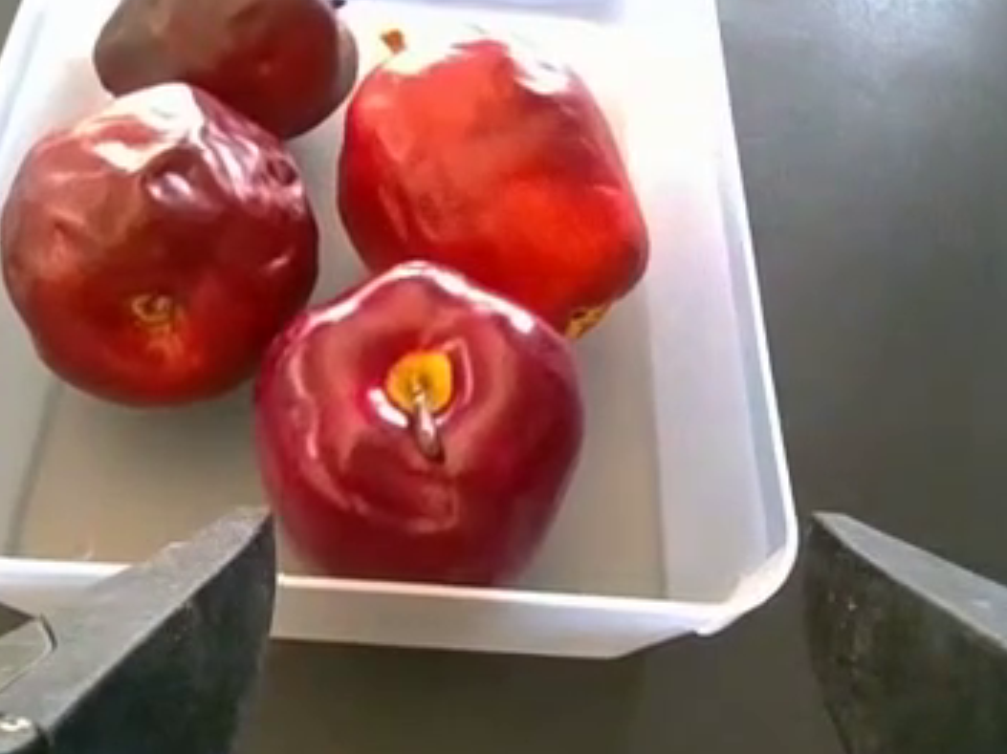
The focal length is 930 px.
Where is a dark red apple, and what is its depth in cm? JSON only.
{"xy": [417, 391], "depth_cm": 17.8}
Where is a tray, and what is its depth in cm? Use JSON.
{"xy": [15, 485], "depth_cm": 24.1}
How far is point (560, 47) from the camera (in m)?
0.321
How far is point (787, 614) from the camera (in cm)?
23.4
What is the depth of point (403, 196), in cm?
22.0
